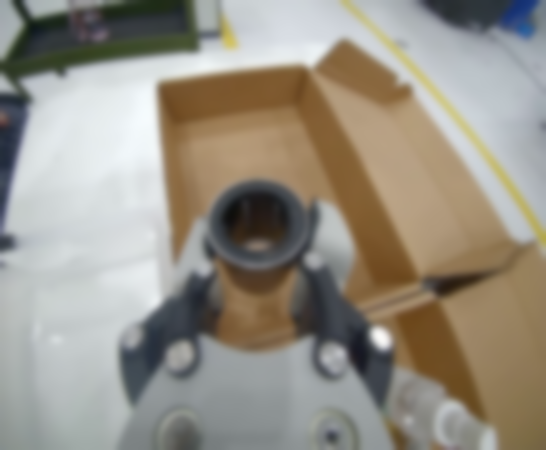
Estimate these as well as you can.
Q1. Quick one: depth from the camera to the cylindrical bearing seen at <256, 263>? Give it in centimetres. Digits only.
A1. 9.6

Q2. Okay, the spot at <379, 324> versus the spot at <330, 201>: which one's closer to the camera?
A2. spot at <379, 324>

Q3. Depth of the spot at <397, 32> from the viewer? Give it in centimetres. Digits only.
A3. 178.4

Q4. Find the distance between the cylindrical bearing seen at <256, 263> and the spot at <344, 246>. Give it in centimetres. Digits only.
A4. 4.4

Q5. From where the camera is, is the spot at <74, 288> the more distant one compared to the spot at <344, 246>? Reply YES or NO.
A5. YES.

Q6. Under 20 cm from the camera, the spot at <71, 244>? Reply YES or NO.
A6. NO.

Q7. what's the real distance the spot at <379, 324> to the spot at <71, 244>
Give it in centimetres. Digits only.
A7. 37.9

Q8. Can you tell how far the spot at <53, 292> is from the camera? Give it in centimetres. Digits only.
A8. 22.0

